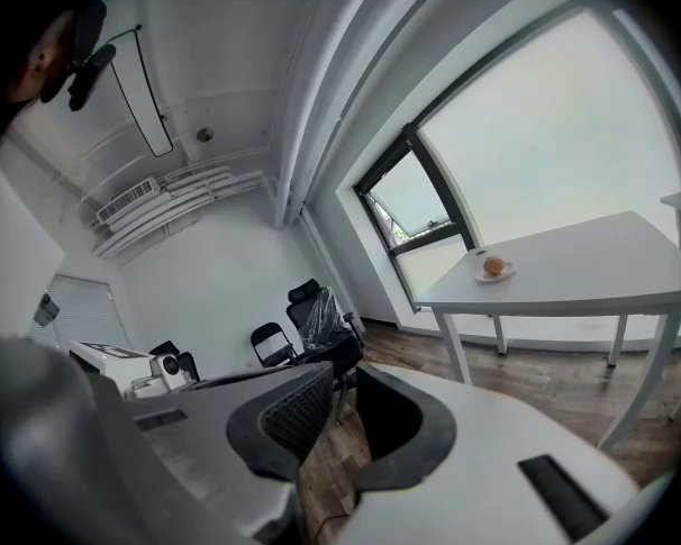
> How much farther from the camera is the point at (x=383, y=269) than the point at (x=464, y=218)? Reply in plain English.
0.81 m more distance.
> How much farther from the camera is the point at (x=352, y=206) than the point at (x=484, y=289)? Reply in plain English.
1.38 m more distance.
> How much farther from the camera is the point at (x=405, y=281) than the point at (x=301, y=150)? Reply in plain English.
0.63 m more distance.
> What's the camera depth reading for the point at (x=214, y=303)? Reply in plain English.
About 2.01 m from the camera.
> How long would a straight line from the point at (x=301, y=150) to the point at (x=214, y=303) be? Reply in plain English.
Straight line: 2.19 m.
